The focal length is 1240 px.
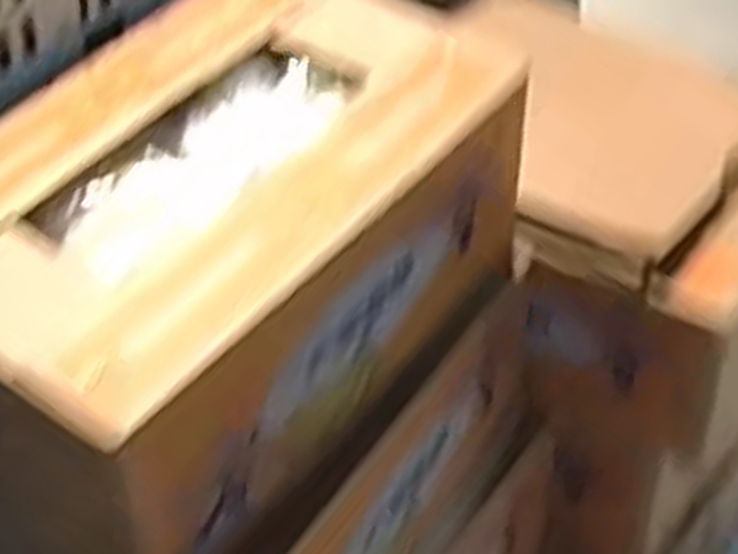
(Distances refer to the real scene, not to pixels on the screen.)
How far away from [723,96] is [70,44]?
2.061ft

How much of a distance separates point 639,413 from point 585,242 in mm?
186

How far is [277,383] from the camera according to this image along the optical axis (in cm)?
91.7

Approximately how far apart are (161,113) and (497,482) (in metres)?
0.52

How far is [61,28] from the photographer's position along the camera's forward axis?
1046 millimetres

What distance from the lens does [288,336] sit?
898mm

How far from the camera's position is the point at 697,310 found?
43.94 inches

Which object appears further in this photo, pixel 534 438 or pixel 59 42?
pixel 534 438

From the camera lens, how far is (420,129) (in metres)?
0.96

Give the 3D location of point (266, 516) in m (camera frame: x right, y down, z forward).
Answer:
(-0.078, 0.183, 0.958)

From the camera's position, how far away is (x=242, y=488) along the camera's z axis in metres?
0.94

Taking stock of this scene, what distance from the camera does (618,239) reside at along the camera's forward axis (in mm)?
1173

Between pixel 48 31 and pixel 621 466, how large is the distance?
728mm

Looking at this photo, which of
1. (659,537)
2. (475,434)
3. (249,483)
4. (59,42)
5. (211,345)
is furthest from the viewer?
(659,537)

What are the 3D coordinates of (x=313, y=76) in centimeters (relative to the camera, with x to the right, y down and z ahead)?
(-4.7, -17.1, 105.1)

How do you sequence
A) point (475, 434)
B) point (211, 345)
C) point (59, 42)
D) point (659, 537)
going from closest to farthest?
point (211, 345) → point (59, 42) → point (475, 434) → point (659, 537)

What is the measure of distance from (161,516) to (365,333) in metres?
0.22

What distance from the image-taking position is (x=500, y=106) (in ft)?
3.30

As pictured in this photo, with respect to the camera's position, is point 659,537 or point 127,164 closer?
point 127,164

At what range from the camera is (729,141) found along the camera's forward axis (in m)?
1.19

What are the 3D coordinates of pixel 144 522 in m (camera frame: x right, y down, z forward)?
(-0.155, 0.169, 0.861)

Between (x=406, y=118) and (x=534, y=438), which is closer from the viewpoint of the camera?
(x=406, y=118)

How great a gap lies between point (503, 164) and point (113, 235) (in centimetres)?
33.8
